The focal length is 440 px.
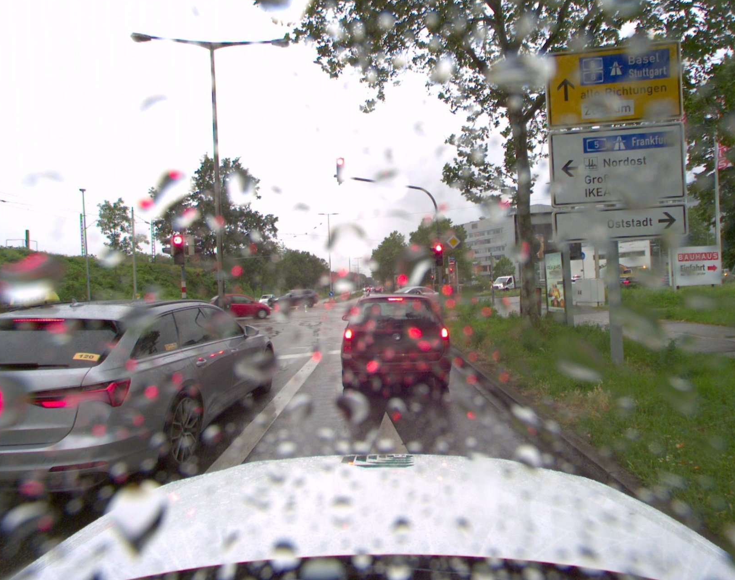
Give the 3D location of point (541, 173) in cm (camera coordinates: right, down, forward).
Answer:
(275, -182, 689)

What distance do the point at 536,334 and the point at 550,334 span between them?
157cm

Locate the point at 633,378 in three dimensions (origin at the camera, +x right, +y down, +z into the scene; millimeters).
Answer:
(3747, 1232, 6138)

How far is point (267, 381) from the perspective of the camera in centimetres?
667

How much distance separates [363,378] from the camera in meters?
6.17

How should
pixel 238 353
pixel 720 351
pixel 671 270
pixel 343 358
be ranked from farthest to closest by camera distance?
pixel 671 270 > pixel 720 351 > pixel 343 358 > pixel 238 353

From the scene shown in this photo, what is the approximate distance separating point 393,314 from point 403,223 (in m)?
11.1

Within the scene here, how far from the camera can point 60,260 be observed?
43.7m

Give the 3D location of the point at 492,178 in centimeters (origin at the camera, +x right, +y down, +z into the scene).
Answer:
(201, -177, 703)

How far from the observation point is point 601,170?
262 inches

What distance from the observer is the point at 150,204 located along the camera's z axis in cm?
6156

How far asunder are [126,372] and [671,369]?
678cm

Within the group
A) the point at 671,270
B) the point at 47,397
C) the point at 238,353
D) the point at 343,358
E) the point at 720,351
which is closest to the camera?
the point at 47,397

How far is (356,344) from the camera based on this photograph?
6.27 meters

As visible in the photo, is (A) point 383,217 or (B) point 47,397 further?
(A) point 383,217

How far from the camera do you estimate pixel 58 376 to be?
116 inches

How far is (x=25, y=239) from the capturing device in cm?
4140

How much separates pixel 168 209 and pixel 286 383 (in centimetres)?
6289

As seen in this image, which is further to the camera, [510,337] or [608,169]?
[510,337]

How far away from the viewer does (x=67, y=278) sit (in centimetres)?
3968

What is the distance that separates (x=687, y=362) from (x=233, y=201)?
215ft

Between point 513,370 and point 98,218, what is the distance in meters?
49.4
